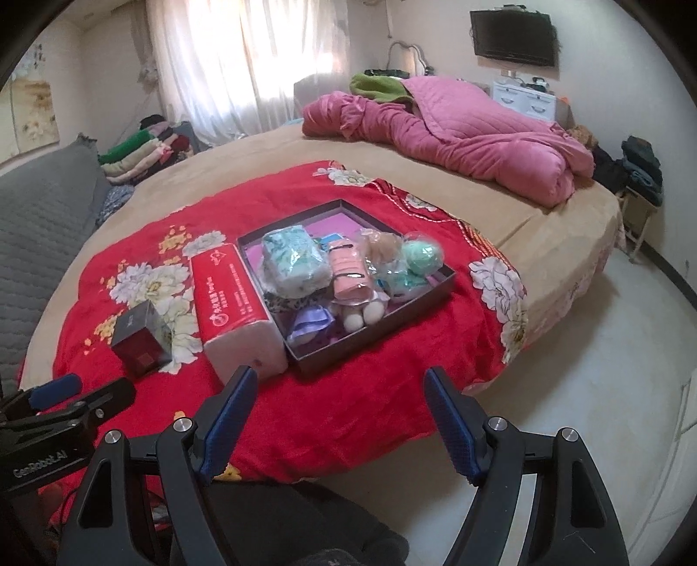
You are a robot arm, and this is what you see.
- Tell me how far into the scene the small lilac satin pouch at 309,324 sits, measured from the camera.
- approx. 27.8 cm
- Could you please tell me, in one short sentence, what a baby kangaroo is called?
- A baby kangaroo is called a joey.
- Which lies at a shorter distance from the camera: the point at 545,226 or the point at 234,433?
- the point at 234,433
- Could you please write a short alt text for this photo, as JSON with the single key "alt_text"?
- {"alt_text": "A wide-angle view of a bedroom, with a tray of small items and a tissue pack on a red floral cloth on the bed."}
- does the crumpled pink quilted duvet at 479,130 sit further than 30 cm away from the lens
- yes
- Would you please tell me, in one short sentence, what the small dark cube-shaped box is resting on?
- The small dark box is resting on the red floral cloth on the bed.
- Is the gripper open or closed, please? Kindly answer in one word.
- Open
